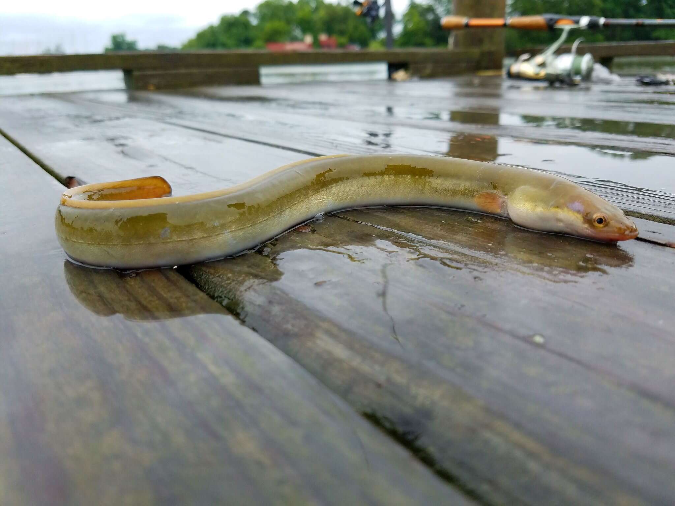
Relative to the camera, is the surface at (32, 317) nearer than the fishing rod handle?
Yes

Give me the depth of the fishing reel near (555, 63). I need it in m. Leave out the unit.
0.897

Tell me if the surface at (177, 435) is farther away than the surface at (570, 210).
No

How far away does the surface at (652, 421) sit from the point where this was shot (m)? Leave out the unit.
0.324

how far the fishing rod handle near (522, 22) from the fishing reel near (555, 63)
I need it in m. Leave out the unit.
0.098

